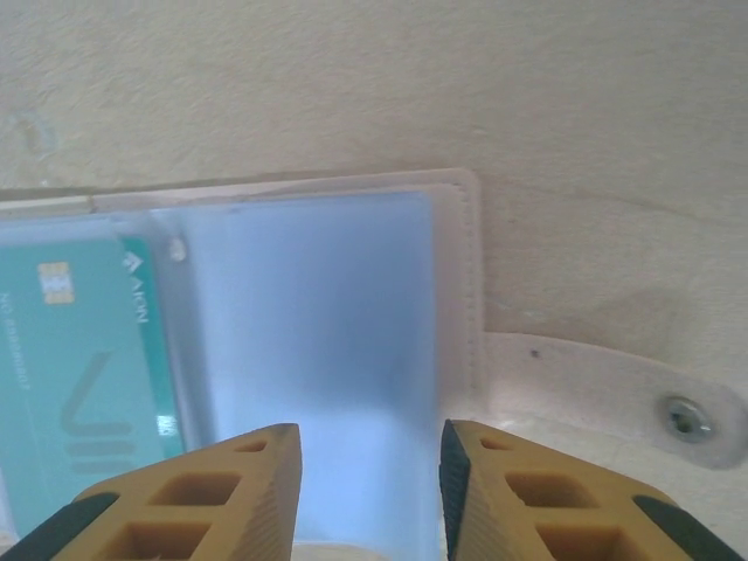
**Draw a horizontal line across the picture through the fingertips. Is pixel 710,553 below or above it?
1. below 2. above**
1.

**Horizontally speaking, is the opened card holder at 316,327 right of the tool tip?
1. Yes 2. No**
2.

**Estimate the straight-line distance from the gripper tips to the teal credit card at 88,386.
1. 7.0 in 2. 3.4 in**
2.

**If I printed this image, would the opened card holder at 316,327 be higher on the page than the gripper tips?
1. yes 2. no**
1.

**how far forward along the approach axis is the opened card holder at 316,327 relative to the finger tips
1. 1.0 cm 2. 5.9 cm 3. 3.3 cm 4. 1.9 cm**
3.

